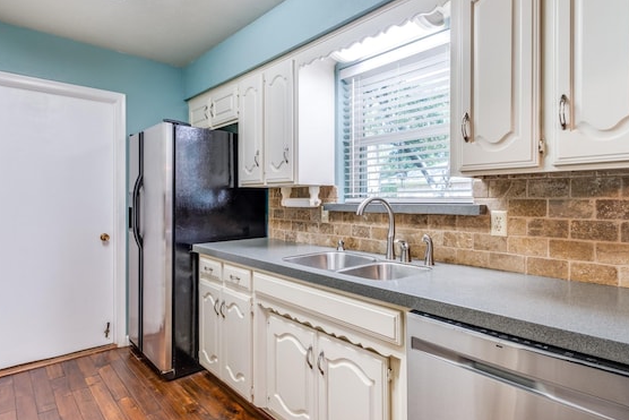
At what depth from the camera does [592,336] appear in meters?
0.84

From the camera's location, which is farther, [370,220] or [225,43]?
[225,43]

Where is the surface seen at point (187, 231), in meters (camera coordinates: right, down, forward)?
(-0.85, 0.14, 2.51)

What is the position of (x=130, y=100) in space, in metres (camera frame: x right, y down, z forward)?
(-1.53, -0.92, 3.12)

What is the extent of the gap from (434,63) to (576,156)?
3.36 feet

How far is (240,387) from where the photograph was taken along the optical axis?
2.14 m

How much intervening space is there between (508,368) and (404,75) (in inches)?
64.0

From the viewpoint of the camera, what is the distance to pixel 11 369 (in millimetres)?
2695

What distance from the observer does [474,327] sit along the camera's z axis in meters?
1.06

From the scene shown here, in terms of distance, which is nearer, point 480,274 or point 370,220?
point 480,274

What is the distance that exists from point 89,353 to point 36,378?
1.31ft

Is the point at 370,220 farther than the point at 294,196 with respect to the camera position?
No

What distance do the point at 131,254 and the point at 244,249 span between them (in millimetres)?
1198

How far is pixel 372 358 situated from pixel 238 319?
3.31ft

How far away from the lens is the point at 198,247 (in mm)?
2476

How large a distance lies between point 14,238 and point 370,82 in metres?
2.69

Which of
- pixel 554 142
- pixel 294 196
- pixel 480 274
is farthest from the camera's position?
pixel 294 196

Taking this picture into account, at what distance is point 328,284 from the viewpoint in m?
1.50

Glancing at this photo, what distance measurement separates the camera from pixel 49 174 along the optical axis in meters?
2.78

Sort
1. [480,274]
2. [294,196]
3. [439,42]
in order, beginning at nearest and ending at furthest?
[480,274] → [439,42] → [294,196]

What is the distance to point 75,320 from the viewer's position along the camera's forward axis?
2936 mm

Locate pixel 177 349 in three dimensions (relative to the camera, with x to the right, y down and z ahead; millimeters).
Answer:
(-914, 926, 2510)

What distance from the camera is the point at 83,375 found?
8.55 feet
